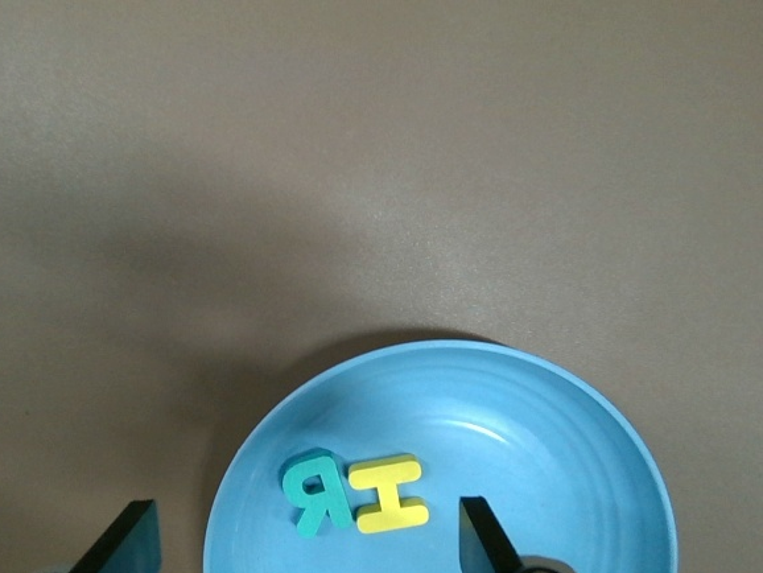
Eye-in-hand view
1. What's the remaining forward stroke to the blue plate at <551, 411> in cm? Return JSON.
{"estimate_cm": 5.4}
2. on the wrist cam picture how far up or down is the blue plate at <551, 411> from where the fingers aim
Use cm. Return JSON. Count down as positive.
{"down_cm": -1.4}
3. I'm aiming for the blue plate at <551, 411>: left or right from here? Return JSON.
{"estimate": "right"}
